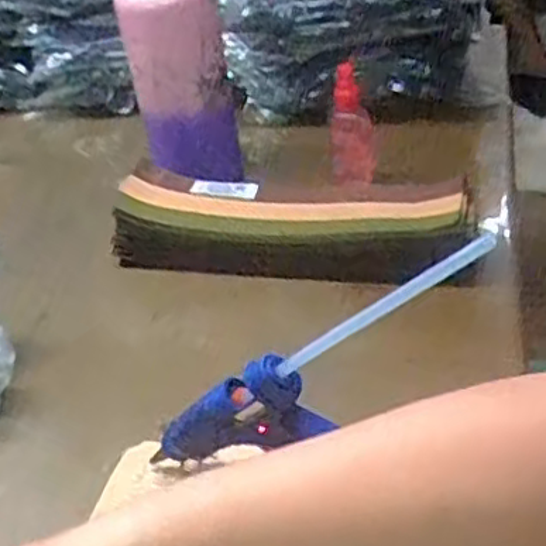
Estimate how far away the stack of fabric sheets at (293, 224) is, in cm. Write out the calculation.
Edge pixels: (112, 212), (473, 233)
Actual span ≈ 30.8 cm
Span in pixels = √((473 − 112)² + (233 − 212)²) = 362 px
Focal length ≈ 800 px
Distance from the camera = focal length × actual span ÷ span in pixels = 800 × 30.8 ÷ 362 = 68.1 cm
